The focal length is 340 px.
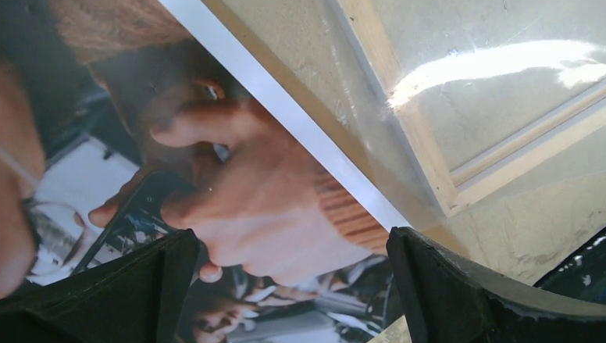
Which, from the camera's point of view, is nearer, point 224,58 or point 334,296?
point 224,58

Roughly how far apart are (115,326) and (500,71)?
0.251 metres

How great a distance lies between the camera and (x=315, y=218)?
0.242 metres

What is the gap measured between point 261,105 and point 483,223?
202mm

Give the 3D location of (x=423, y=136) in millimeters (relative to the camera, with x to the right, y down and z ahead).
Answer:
(77, -22, 211)

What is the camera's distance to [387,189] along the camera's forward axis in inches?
9.52

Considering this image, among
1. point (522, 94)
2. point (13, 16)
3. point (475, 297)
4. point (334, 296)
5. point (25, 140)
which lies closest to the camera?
point (475, 297)

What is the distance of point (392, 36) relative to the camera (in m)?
0.204

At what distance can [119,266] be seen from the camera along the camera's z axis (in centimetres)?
9.8

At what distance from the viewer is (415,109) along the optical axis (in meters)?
0.203

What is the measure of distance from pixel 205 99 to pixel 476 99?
0.179 meters

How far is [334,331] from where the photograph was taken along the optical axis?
0.287 meters

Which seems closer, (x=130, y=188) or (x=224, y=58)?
(x=224, y=58)

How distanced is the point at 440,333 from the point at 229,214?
0.534 feet

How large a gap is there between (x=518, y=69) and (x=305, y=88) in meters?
0.146

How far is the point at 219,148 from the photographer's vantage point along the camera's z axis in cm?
21.4

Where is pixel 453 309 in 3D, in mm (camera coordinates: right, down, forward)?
(42, 38, 91)

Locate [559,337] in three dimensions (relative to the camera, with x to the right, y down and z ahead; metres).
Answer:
(0.041, 0.027, 0.052)

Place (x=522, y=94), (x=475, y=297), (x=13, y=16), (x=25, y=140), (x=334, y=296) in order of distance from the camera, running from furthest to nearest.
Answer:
(x=334, y=296) → (x=522, y=94) → (x=25, y=140) → (x=13, y=16) → (x=475, y=297)

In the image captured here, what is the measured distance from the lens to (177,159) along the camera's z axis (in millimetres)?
213

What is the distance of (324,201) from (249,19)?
0.126 metres

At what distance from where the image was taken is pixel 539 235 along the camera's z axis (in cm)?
28.2

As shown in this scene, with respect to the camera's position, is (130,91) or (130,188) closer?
(130,91)
